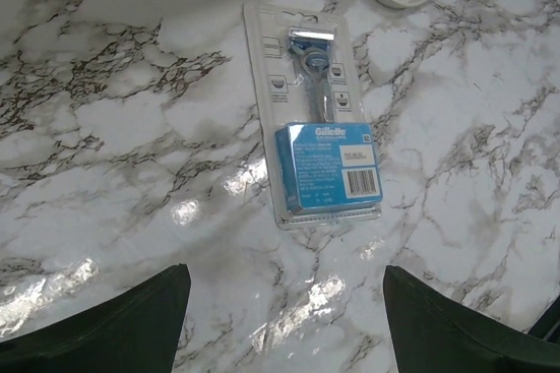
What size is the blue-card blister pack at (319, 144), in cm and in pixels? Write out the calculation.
Actual size ~ 19.7 cm
Edges: (299, 9), (331, 222)
Size in pixels = sqrt((331 - 299)**2 + (222 - 9)**2) = 215 px
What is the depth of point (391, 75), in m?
0.40
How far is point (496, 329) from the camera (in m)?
0.09
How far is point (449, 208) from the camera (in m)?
0.40
